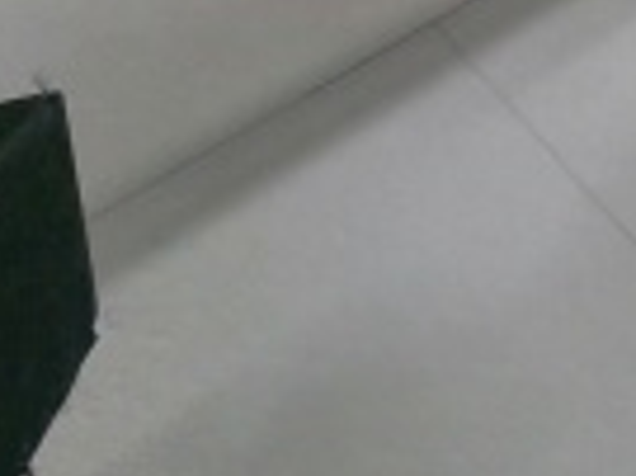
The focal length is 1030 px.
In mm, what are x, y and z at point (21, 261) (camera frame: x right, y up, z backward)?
(-24, -2, -86)

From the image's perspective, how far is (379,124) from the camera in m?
0.151

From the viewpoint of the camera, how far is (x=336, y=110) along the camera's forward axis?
0.152m

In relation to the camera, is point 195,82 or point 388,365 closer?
point 388,365

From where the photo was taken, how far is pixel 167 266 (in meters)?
0.141

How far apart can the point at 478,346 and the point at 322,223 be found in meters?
0.028

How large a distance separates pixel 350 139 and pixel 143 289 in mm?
37

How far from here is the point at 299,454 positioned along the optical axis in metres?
0.129

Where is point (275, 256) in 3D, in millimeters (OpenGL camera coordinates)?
(-5, -3, -142)

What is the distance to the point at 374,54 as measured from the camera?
0.158 m

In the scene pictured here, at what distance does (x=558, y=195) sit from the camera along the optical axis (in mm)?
145

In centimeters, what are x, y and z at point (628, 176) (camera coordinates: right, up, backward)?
(4.6, 0.9, -14.6)

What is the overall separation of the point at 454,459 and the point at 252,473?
0.083 ft

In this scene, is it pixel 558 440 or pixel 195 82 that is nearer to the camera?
pixel 558 440

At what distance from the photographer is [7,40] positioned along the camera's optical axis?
0.522 feet

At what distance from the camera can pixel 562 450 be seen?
128 mm

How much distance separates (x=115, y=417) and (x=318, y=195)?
0.133 ft

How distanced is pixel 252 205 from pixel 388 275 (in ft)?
0.071

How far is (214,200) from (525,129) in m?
0.047

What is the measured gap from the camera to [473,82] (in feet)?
0.506
